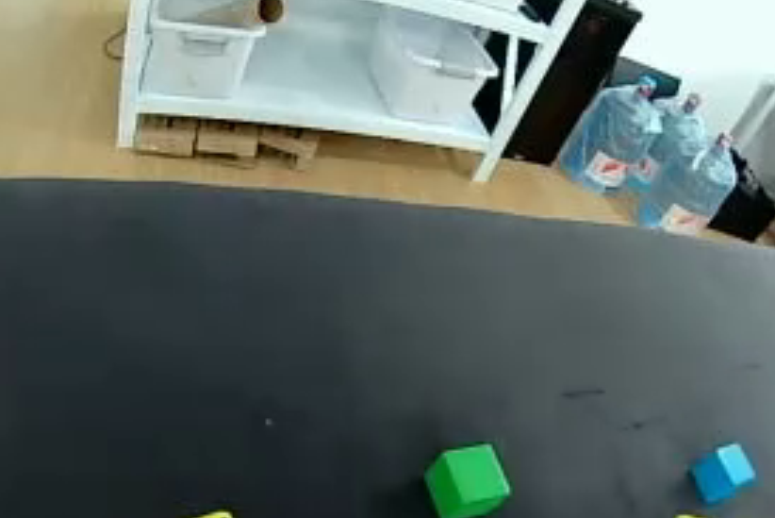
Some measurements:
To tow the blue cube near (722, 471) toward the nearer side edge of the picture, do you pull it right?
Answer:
yes
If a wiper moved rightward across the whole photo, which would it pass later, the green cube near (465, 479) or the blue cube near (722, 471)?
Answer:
the blue cube
